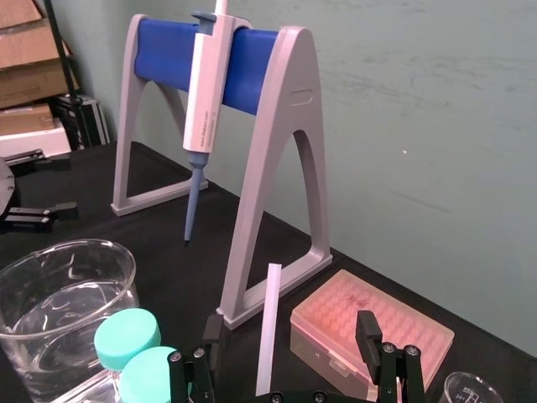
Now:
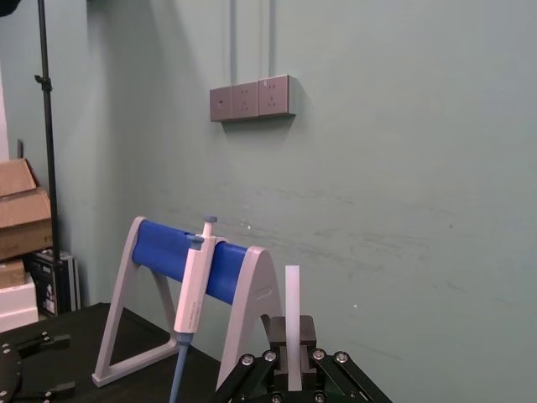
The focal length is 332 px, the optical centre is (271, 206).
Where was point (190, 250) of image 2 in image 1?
[198, 35]
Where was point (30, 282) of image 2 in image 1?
[60, 127]
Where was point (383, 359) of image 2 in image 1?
[427, 211]
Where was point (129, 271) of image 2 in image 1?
[133, 88]
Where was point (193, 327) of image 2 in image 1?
[207, 145]
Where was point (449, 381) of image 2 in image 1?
[502, 236]
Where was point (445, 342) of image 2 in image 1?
[510, 194]
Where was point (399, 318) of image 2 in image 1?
[458, 166]
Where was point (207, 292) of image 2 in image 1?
[224, 101]
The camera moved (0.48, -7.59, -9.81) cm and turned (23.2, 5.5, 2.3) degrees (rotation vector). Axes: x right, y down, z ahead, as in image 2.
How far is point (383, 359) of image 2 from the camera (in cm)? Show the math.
Same point in image 1: (427, 211)
Lens distortion: small
Without the rotation = (427, 211) rotated by (-23.2, -5.5, -2.3) degrees = (404, 345)
Shift in x = 404 − 383 = 21 px
Pixels from centre = 404 − 271 = 133 px
Depth = (focal length × move right − pixels from centre × move ahead) ÷ shift = (332 × 0.48 − 133 × (-9.81)) ÷ 21 = (159.36 − (-1304.73)) ÷ 21 = 1464.09 ÷ 21 = 69.7 cm
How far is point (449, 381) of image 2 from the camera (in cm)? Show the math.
Same point in image 1: (502, 236)
Lens distortion: small
Without the rotation = (502, 236) rotated by (-23.2, -5.5, -2.3) degrees = (485, 368)
Shift in x = 485 − 449 = 36 px
Pixels from centre = 485 − 271 = 214 px
Depth = (focal length × move right − pixels from centre × move ahead) ÷ shift = (332 × 0.48 − 214 × (-9.81)) ÷ 36 = (159.36 − (-2099.34)) ÷ 36 = 2258.7 ÷ 36 = 62.7 cm
